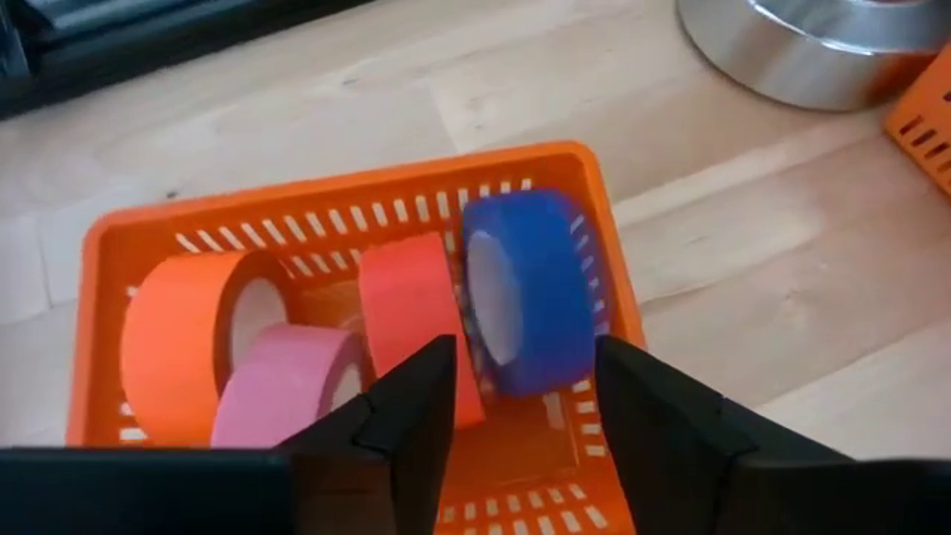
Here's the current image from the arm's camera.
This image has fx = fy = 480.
### If I rotate the picture 270 degrees clockwise, is the gripper above or below the pink tape roll? Return JSON.
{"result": "above"}

### Placing a thin print of this photo face down on a lightbox and looking down through the paper, which side would the pink tape roll appear on: left or right? Return JSON.
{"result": "right"}

